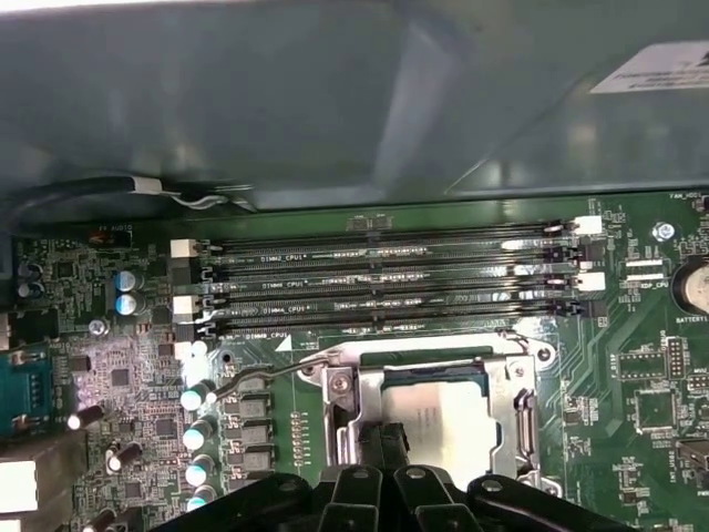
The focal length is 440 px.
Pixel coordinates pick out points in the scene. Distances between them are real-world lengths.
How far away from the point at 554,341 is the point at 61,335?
20.0cm

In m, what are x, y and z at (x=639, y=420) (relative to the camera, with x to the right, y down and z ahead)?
(0.118, 0.061, 0.179)

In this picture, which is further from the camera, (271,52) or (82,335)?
(82,335)

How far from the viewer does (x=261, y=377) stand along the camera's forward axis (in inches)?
6.80

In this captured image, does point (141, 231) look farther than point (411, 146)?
Yes

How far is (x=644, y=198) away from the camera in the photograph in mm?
179

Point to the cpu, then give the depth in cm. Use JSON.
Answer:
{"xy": [437, 416], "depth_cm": 16.9}

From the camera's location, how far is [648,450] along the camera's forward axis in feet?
0.587

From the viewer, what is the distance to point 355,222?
0.176 m

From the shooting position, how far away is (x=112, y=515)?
17.3 cm

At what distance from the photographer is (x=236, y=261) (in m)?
0.174

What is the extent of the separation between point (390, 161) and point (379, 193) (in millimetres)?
41

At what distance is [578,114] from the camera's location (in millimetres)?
87

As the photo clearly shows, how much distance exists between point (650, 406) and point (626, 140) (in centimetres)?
12.7

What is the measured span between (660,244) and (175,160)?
186 millimetres

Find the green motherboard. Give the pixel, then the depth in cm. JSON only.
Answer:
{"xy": [630, 365], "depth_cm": 17.9}

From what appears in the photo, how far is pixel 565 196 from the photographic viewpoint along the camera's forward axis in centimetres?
17.7

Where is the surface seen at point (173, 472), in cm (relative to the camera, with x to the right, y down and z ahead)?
(-7.3, 8.1, 17.6)

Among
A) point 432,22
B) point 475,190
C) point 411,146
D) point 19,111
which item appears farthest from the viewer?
point 475,190
